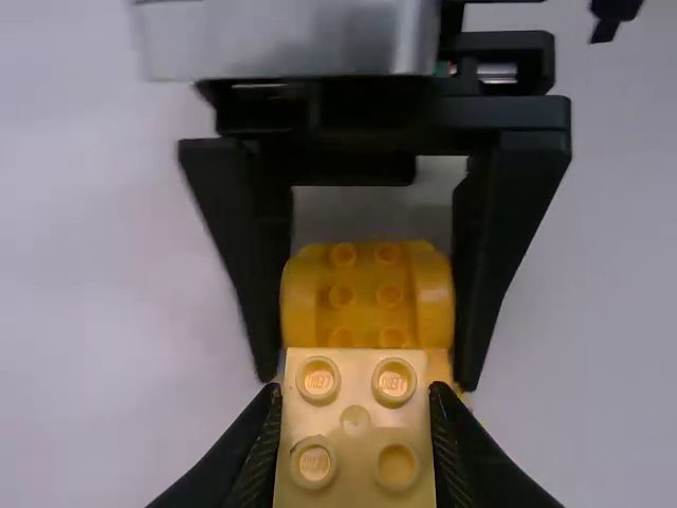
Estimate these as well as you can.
Measured in 3D, the distance from the spot at (89, 414) to the spot at (488, 175) is 0.157 m.
Along the camera's viewing axis, the spot at (168, 468) is 0.137 m out.
Relative to the camera, the spot at (488, 175) sits at a depth of 0.109 m.
In this image, the depth of the spot at (630, 104) is roughly 0.207 m.
In this image, the depth of the spot at (139, 482) is roughly 0.136 m.
Going straight from the spot at (349, 164) to the spot at (139, 482) covers 0.130 m.
